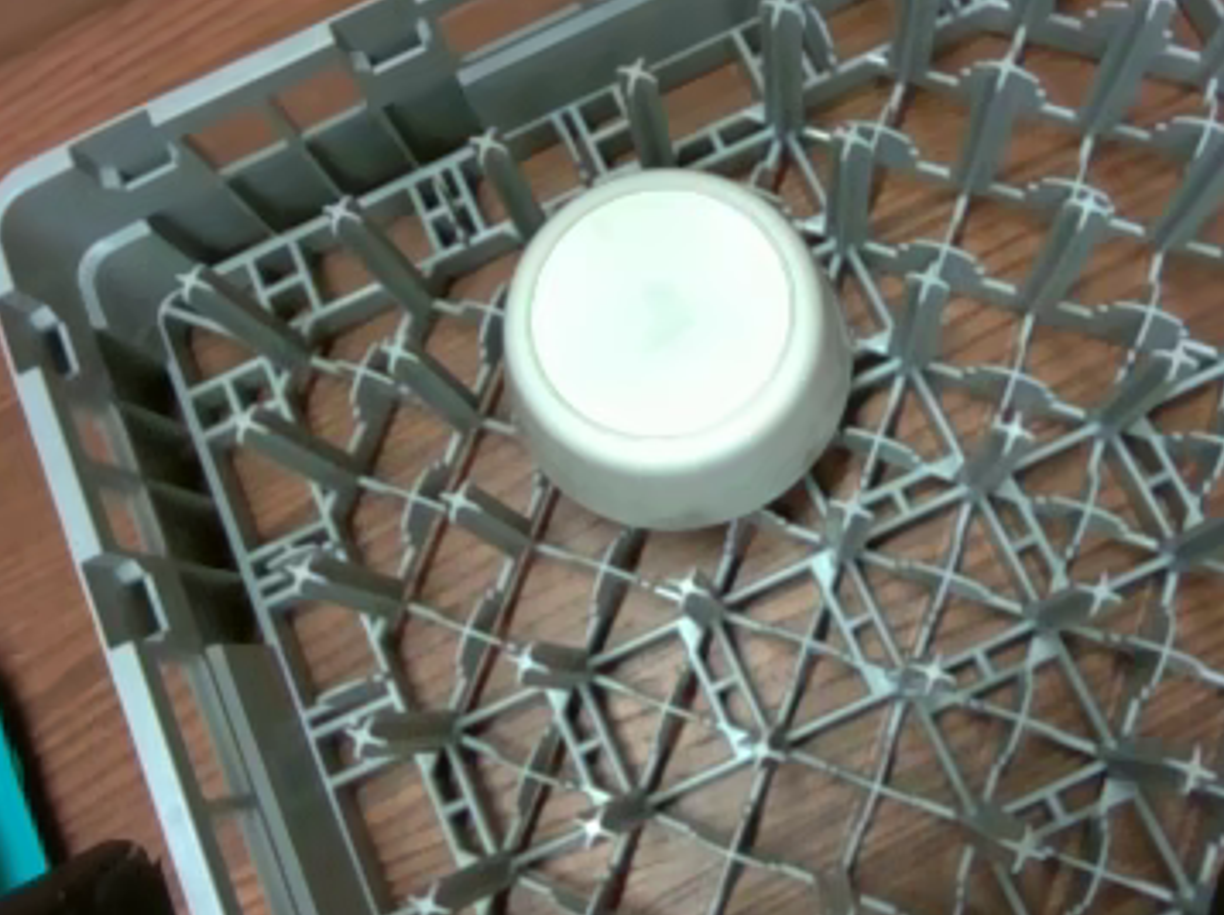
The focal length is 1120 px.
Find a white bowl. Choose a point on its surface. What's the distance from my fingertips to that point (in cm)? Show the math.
Where the fingertips would meet: at (683, 907), depth ≈ 9.5 cm
White bowl: at (677, 337), depth ≈ 33.4 cm
Ahead = object depth − fingertip depth = 33.4 − 9.5 = 23.9 cm
Right of the fingertips ≈ -0.2 cm
Down from the fingertips ≈ -8.3 cm
Total distance = √(ahead² + right² + down²) = √(23.9² + (-0.2)² + (-8.3)²) = 25.3 cm
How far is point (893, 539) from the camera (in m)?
0.40
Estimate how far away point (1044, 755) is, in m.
0.38
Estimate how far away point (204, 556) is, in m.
0.40
